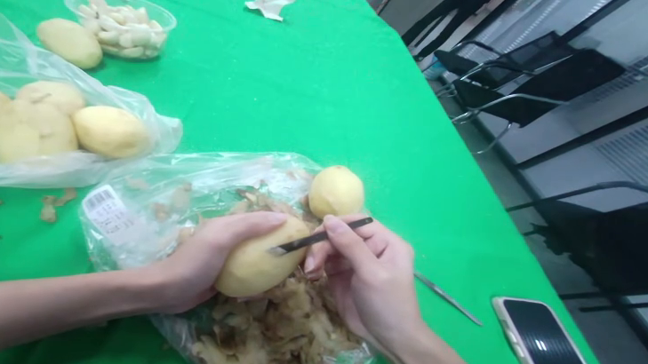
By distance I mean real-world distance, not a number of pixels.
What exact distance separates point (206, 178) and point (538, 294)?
423 mm

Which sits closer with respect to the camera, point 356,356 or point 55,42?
point 356,356

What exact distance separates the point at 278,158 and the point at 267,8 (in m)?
0.720

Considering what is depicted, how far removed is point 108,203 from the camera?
0.564 feet

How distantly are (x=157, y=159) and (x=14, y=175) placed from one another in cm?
10.2

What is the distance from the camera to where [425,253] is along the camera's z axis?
14.33 inches

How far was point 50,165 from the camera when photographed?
6.17 inches

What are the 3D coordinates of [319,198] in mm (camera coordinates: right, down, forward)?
(-6, 22, 286)

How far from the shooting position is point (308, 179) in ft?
1.111

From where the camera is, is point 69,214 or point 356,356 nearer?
point 69,214

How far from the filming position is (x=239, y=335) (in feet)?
0.624

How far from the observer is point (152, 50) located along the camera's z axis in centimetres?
36.7

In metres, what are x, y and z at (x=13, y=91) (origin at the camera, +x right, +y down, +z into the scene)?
(-0.288, -0.116, 0.200)

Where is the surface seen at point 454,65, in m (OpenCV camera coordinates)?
(1.037, -1.292, 2.749)

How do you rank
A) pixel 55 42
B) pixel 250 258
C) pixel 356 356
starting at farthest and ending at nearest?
pixel 55 42
pixel 356 356
pixel 250 258

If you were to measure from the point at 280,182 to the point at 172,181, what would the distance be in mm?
127

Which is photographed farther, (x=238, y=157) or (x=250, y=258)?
(x=238, y=157)

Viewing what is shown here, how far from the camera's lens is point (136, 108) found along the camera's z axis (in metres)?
0.243

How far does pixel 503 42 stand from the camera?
15.893 feet

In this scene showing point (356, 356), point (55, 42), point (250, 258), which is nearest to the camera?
point (250, 258)

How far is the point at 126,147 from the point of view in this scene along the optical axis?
22.6 centimetres

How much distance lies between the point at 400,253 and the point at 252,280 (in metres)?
0.101

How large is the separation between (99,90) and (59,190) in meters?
0.139
